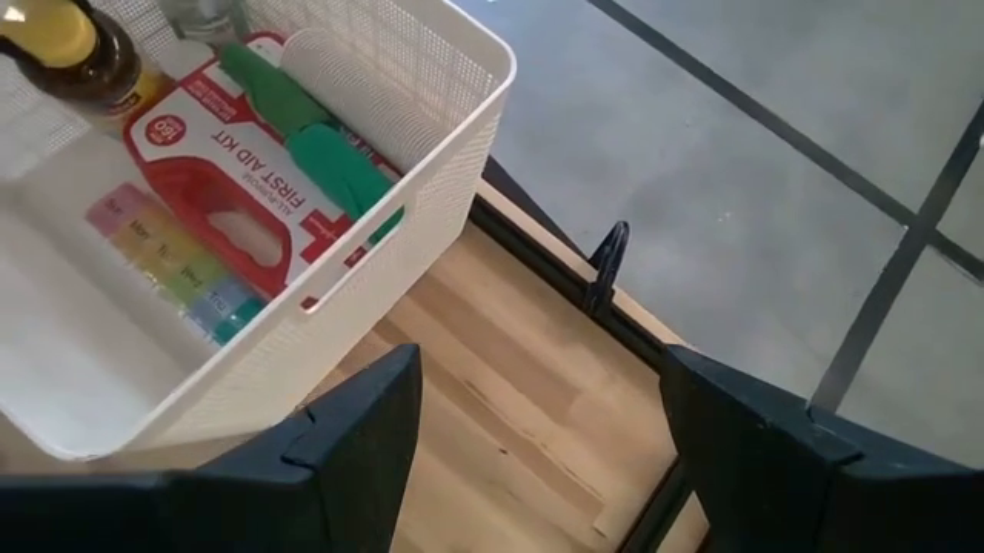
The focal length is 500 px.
If the gripper slid straight sideways into the yellow cap at (46, 25), which side of the yellow cap at (46, 25), as the camera sees it, would not take the hit, right or left?
Answer: Left.
If the camera panned right, would the yellow cap at (46, 25)'s distance from the centre of the view grow?
Answer: Yes.
If the hand sits mid-frame, which side of it, right or left, has less room to spare because of the rainbow pill organiser at (217, 300)?
Answer: Left.
